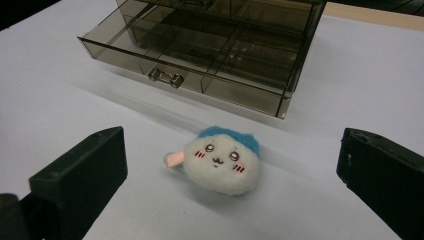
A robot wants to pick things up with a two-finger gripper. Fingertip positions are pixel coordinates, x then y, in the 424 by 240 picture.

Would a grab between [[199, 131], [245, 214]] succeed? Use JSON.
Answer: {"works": true}

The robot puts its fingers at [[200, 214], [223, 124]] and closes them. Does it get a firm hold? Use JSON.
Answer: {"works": false, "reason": "blocked"}

